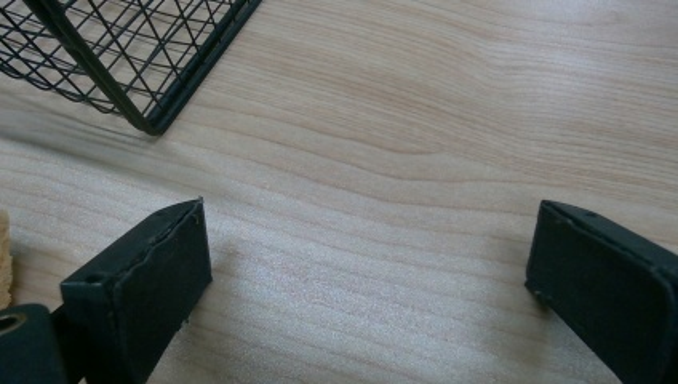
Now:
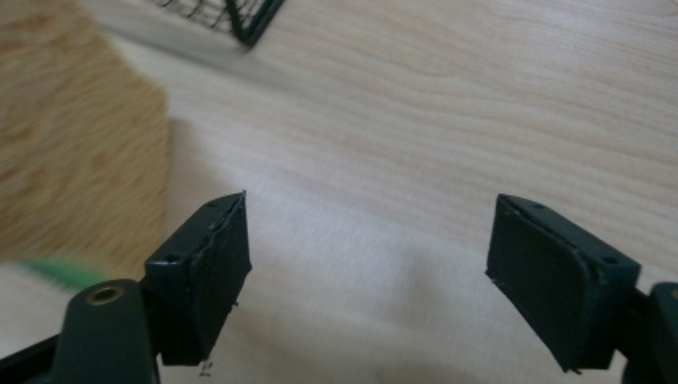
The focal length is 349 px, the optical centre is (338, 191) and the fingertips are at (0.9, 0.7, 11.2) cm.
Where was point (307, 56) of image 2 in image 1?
[237, 140]
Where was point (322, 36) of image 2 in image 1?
[258, 110]
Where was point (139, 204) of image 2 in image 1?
out of view
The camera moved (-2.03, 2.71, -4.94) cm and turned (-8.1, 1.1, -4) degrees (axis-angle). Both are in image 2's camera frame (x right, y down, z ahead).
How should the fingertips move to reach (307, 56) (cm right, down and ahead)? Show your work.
Same point in image 1: (237, 140)
Lens distortion: small
With the camera's turn undone = (237, 140) rotated by (8.1, -1.1, 4) degrees = (232, 80)
Disparity in x = 232 - 307 = -75 px
Pixels from centre = 232 - 338 = -106 px
Depth = (focal length * move right - pixels from centre * move ahead) / disparity = (349 * (-2.03) - (-106) * (-4.94)) / (-75) = (-708.47 - 523.64) / (-75) = -1232.11 / (-75) = 16.4 cm
Right of the camera = (x - centre x) * depth / focal length = (307 - 338) * 16.4 / 349 = -1.5 cm
Down from the camera = (y - centre y) * depth / focal length = (56 - 191) * 16.4 / 349 = -6.3 cm
Offset = (right, down, depth) - fingertips = (-1.5, -6.3, 16.4) - (0.9, 0.7, 11.2) = (-2.4, -7.0, 5.2) cm
Between the fingers? no
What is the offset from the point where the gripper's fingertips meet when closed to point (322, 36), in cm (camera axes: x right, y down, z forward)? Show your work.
Same point in image 1: (258, 110)
Lens distortion: small
With the camera's turn undone = (258, 110) rotated by (8.1, -1.1, 4) degrees = (255, 49)
Disparity in x = 255 - 322 = -67 px
Pixels from centre = 255 - 338 = -83 px
Depth = (focal length * move right - pixels from centre * move ahead) / disparity = (349 * (-2.03) - (-83) * (-4.94)) / (-67) = (-708.47 - 410.02) / (-67) = -1118.49 / (-67) = 16.7 cm
Right of the camera = (x - centre x) * depth / focal length = (322 - 338) * 16.7 / 349 = -0.8 cm
Down from the camera = (y - centre y) * depth / focal length = (36 - 191) * 16.7 / 349 = -7.4 cm
Offset = (right, down, depth) - fingertips = (-0.8, -7.4, 16.7) - (0.9, 0.7, 11.2) = (-1.7, -8.1, 5.5) cm
Between the fingers? no
